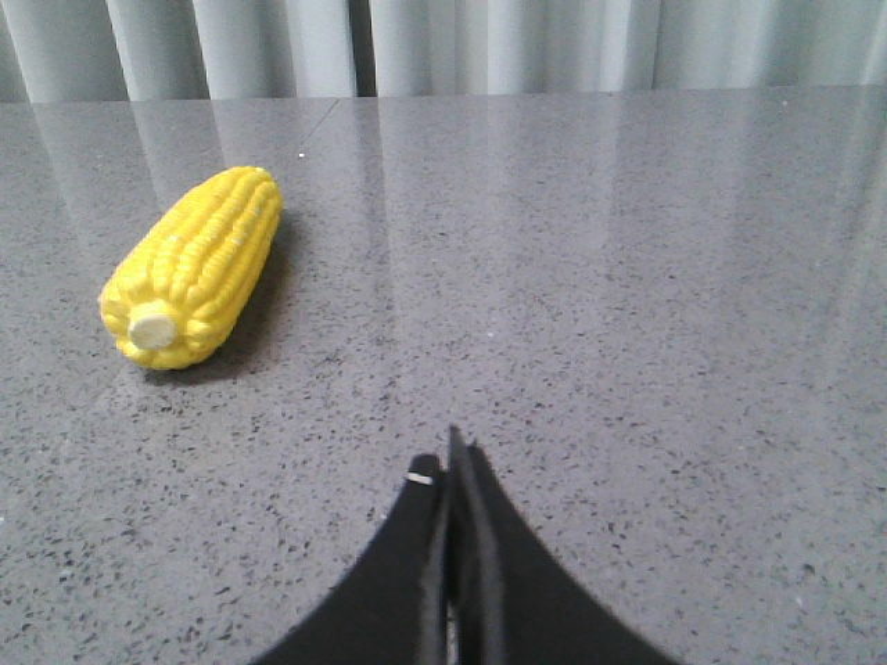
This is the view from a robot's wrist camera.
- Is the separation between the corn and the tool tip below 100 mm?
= no
